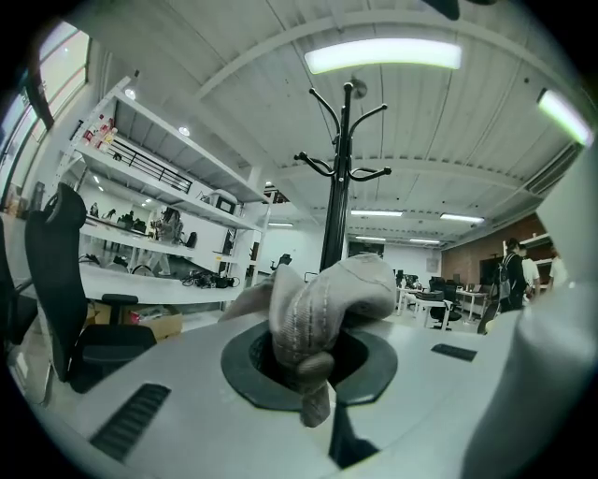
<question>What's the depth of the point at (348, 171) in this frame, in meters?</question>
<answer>approximately 0.356 m</answer>
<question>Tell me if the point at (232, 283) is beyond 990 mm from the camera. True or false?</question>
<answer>true</answer>
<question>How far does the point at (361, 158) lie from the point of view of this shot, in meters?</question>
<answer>approximately 1.964 m</answer>
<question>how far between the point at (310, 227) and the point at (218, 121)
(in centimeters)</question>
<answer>approximately 395.3 cm</answer>
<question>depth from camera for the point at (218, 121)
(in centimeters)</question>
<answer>approximately 135.5 cm</answer>
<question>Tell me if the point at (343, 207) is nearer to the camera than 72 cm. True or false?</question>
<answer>true</answer>
